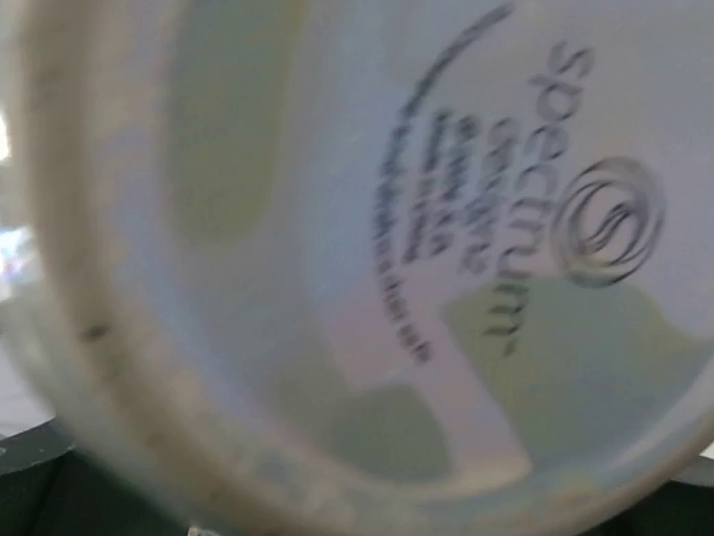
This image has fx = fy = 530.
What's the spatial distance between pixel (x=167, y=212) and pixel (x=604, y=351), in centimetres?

3.8

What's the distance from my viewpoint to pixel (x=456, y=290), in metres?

0.040

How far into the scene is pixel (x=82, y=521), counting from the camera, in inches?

2.7

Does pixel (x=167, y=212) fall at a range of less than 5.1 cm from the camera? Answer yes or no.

yes

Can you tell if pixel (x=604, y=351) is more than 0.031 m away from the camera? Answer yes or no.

yes

